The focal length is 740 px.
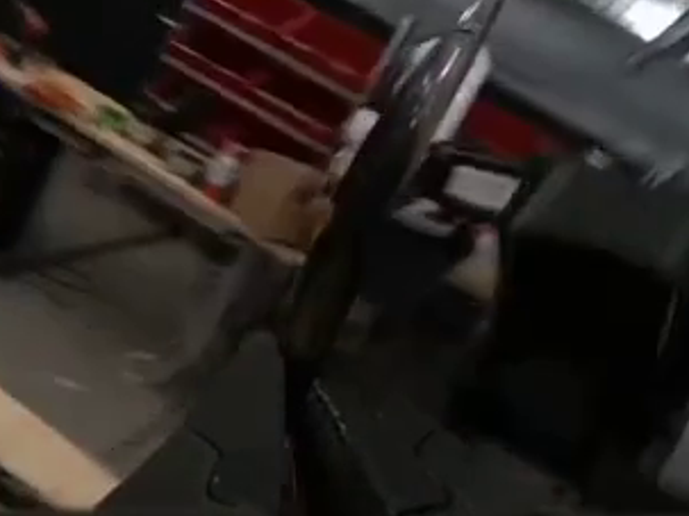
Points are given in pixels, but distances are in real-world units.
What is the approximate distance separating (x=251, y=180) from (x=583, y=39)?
277.1 cm

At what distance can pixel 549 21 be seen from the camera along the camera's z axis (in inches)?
179.30

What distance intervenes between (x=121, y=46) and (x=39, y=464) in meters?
3.853

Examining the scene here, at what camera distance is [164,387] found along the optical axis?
8.685ft

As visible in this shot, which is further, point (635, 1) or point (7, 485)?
point (635, 1)

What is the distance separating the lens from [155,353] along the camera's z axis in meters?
2.830

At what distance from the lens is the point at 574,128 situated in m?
4.616

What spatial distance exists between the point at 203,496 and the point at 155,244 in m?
3.945

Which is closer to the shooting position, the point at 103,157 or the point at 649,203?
the point at 649,203

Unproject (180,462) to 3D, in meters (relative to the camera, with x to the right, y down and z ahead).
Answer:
(-0.015, 0.019, 0.066)

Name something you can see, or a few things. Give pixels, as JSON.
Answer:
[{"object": "metal spoon", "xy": [396, 117]}]

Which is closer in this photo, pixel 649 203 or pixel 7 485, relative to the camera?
pixel 649 203

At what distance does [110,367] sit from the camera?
253.3 cm

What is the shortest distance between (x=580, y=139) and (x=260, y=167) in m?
2.634

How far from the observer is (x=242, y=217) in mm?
2590

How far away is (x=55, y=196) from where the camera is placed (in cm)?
366.9

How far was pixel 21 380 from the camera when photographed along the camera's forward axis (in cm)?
215.9

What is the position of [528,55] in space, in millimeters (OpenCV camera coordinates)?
(1071, -1209, 4595)
